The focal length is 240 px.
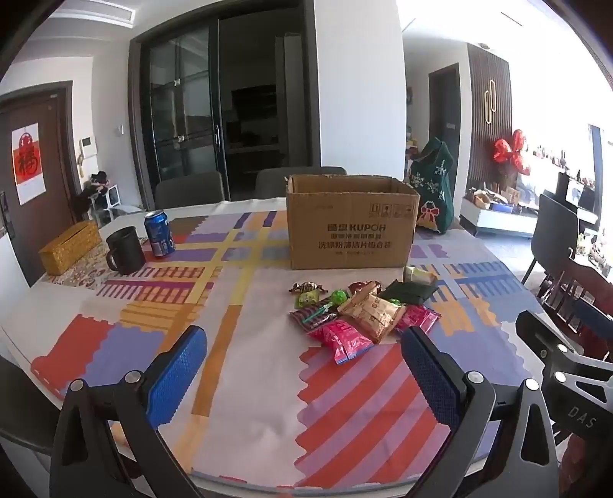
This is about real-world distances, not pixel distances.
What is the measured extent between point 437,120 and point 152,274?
3998mm

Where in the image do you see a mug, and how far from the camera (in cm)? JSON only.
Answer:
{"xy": [125, 249], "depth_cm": 43.8}

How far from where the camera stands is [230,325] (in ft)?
1.087

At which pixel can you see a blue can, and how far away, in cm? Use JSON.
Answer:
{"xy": [159, 232], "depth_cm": 48.7}

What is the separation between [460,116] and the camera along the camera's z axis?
6.497 ft

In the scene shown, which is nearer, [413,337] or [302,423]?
[413,337]

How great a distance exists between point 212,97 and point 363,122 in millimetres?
1125

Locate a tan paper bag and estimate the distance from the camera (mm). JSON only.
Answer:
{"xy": [374, 314], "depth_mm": 300}

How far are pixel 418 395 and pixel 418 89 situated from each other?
14.257 ft

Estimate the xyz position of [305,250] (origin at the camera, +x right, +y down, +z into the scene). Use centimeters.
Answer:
(0.4, -1.8, 42.6)

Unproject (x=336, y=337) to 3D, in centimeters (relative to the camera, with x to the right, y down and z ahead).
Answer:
(4.0, 9.2, 27.0)

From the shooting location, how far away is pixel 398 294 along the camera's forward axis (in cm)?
34.7

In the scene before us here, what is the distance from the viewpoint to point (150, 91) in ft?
4.184

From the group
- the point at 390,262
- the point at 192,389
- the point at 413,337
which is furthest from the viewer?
the point at 390,262

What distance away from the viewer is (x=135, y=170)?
1.559 meters

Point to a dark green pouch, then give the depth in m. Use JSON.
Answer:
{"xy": [410, 293], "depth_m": 0.332}

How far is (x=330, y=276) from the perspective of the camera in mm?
428

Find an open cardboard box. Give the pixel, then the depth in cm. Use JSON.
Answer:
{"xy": [351, 224], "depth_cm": 39.5}

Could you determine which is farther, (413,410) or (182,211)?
(182,211)

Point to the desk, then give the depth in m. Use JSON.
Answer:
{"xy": [249, 383], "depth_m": 0.247}

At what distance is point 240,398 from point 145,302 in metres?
0.281

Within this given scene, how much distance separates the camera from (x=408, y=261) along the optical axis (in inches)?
18.16

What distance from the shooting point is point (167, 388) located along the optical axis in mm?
66
